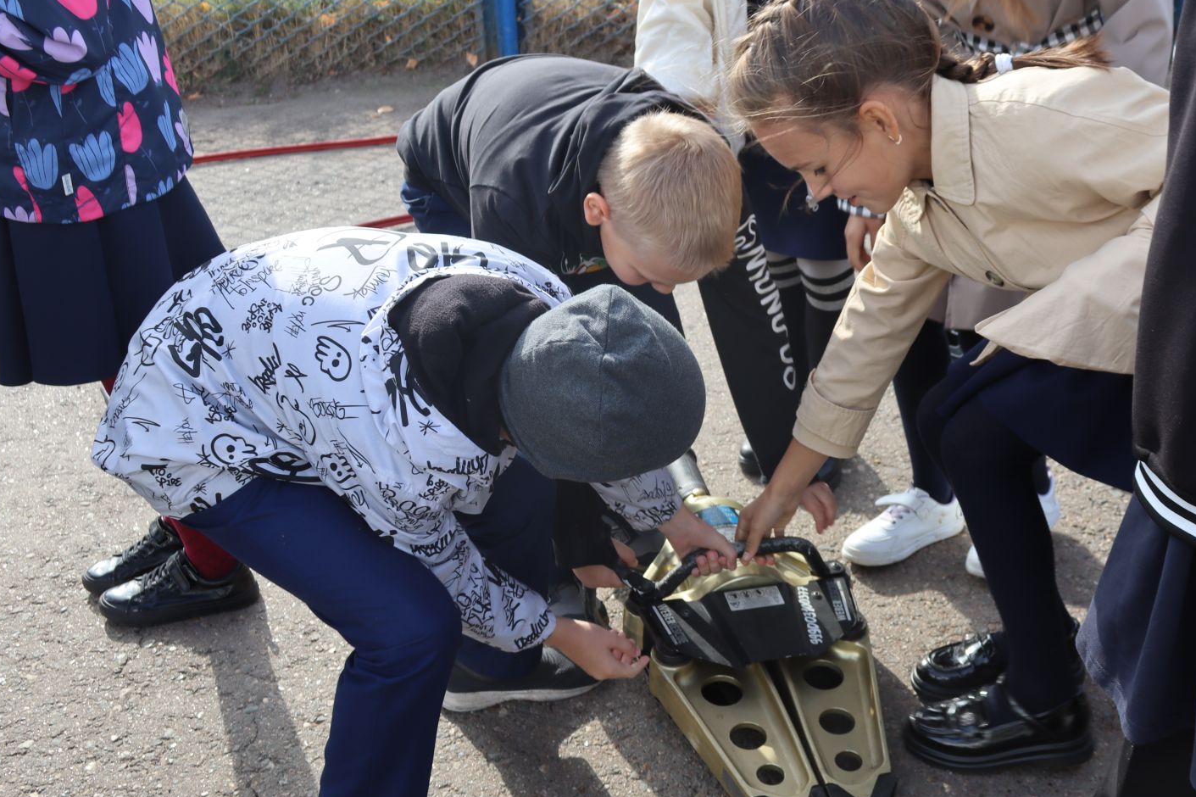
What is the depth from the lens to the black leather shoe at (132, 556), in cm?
288.7
